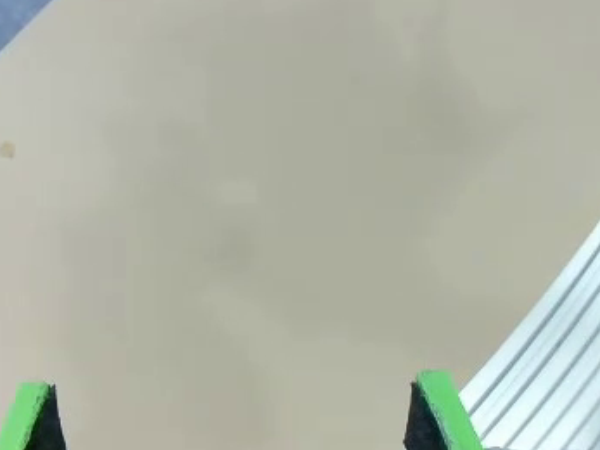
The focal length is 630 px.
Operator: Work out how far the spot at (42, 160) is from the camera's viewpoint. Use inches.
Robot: It's roughly 24.0 inches from the lens.
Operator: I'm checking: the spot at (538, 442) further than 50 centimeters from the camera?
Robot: Yes.
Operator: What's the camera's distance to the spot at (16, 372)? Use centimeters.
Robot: 56.7 centimeters from the camera.
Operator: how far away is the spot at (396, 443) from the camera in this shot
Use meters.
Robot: Roughly 0.540 meters.
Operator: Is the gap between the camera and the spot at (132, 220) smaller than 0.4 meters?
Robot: No.
